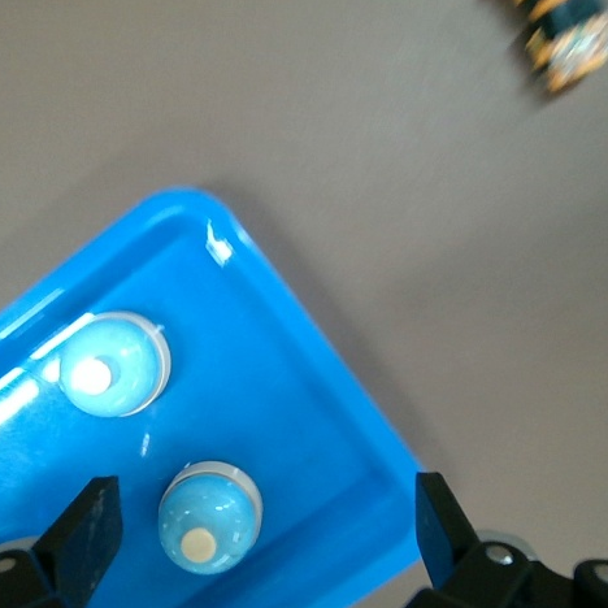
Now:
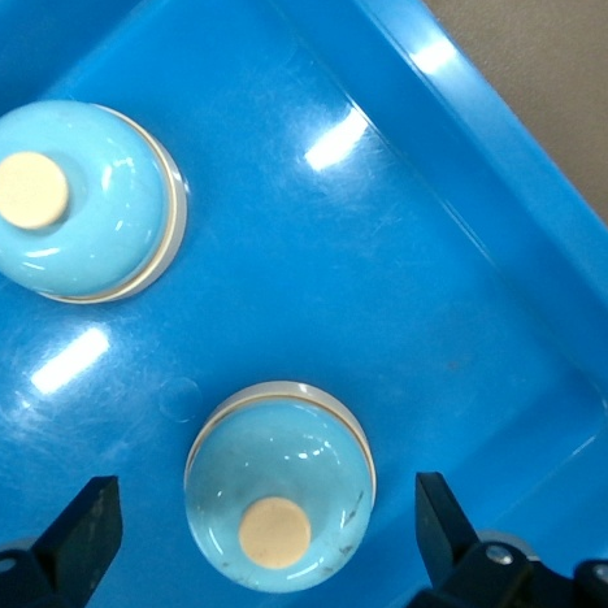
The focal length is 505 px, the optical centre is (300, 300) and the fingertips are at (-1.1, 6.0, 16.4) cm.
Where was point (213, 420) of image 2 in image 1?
[176, 481]
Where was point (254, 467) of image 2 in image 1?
[191, 512]
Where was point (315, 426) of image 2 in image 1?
[227, 491]
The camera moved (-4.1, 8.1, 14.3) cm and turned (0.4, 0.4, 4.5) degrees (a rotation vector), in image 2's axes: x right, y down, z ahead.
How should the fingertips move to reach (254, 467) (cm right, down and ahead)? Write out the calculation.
In image 1: (191, 512)
Lens distortion: small
Corrected for the turn = (191, 512) rotated by (-0.4, -0.4, -4.5) degrees = (204, 525)
Disparity in y = 525 − 467 = 58 px
Pixels from centre = 525 − 300 = 225 px
Depth = (focal length × move down − pixels from centre × move ahead) / disparity = (505 × 8.1 − 225 × 14.3) / 58 = (4090.5 − 3217.5) / 58 = 873 / 58 = 15.1 cm
Right of the camera = (x − centre x) × depth / focal length = (254 − 300) × 15.1 / 505 = -1.4 cm
Down from the camera = (y − centre y) × depth / focal length = (467 − 300) × 15.1 / 505 = 5.0 cm
Offset = (right, down, depth) − fingertips = (-1.4, 5.0, 15.1) − (-1.1, 6.0, 16.4) = (-0.3, -1.0, -1.3) cm
Would the fingertips close on that exact spot? maybe
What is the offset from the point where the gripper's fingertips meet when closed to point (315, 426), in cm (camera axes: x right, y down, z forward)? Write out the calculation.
In image 1: (227, 491)
Lens distortion: small
Corrected for the turn = (227, 491) rotated by (-0.4, -0.4, -4.5) degrees = (239, 501)
Disparity in x = 239 − 315 = -76 px
Pixels from centre = 239 − 300 = -61 px
Depth = (focal length × move right − pixels from centre × move ahead) / disparity = (505 × (-4.1) − (-61) × 14.3) / (-76) = (-2070.5 − (-872.3)) / (-76) = -1198.2 / (-76) = 15.8 cm
Right of the camera = (x − centre x) × depth / focal length = (315 − 300) × 15.8 / 505 = 0.5 cm
Down from the camera = (y − centre y) × depth / focal length = (426 − 300) × 15.8 / 505 = 3.9 cm
Offset = (right, down, depth) − fingertips = (0.5, 3.9, 15.8) − (-1.1, 6.0, 16.4) = (1.6, -2.1, -0.6) cm
Would the fingertips close on that exact spot? no
